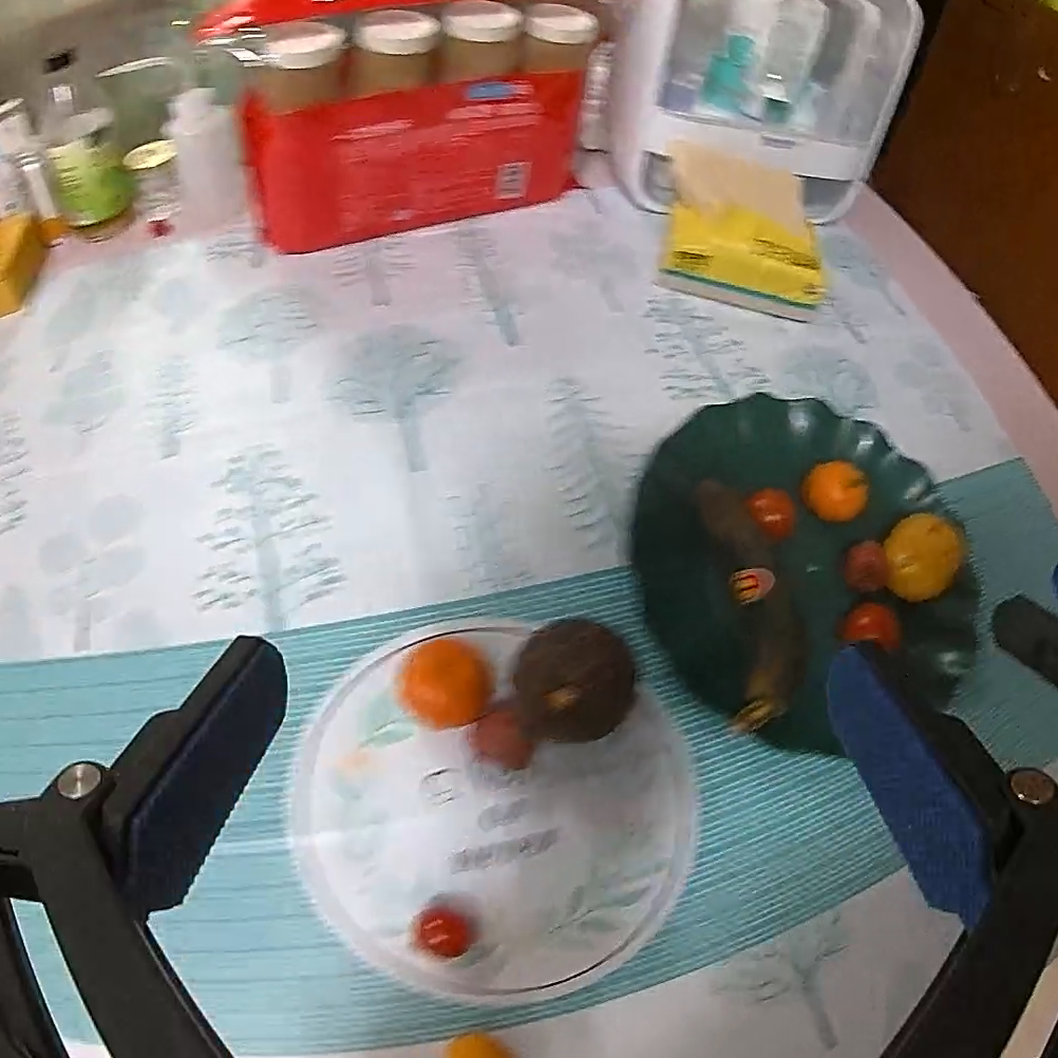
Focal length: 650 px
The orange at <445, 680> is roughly 1.7 inches across.
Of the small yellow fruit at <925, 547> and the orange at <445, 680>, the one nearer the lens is the orange.
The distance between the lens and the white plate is 10.6 inches.
